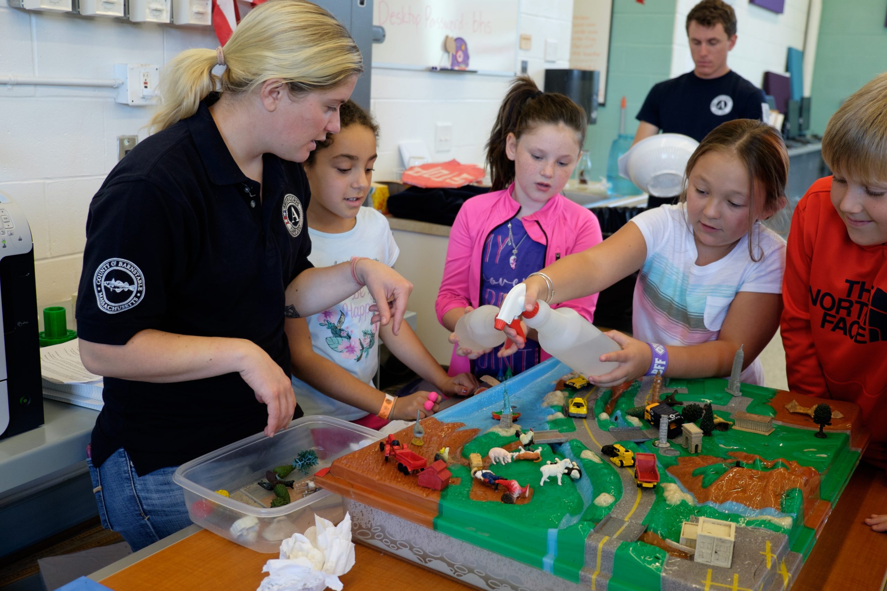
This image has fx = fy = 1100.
In camera coordinates, the paper on counter at (65, 364) has a depth of 7 ft.
The distance separating the black t-shirt with circular logo at (188, 284) and the spray bottle at (561, 333) is roughly 2 ft.
The spot at pixel (210, 263) is at a depth of 6 ft.
